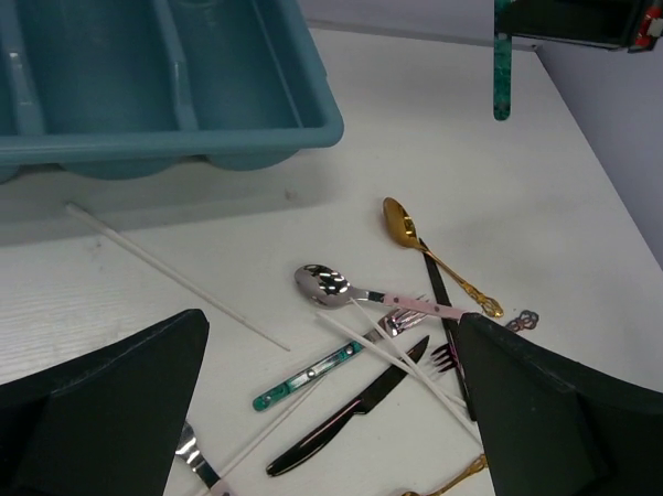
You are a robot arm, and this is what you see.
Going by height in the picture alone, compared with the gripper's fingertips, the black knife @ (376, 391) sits lower.
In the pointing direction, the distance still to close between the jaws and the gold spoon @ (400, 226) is 271 mm.
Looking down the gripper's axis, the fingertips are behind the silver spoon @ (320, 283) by 176 mm.
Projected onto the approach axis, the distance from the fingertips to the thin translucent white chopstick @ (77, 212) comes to 190 mm.
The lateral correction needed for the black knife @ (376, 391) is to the right.
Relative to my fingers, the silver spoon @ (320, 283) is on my left.
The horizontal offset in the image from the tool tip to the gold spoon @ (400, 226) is 63 mm right.
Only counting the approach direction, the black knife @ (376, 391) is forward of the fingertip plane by 94 mm.
